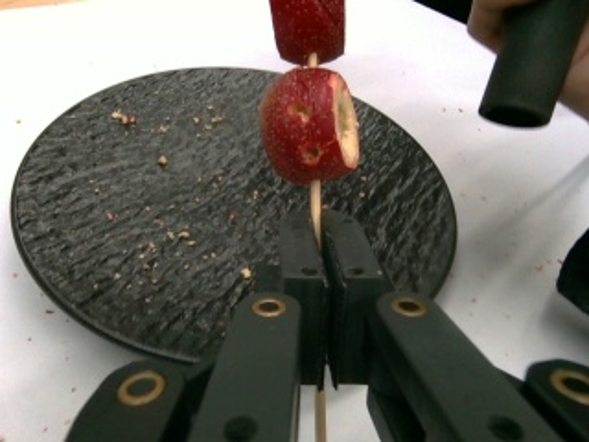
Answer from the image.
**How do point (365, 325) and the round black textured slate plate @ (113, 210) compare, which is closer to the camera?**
point (365, 325)

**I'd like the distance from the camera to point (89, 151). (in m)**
around 0.198 metres

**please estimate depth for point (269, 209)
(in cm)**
around 20.1 centimetres

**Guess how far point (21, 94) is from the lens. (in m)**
around 0.250 metres

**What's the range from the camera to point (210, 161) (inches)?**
around 8.6 inches

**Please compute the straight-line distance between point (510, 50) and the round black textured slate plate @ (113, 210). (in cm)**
around 17.2 centimetres

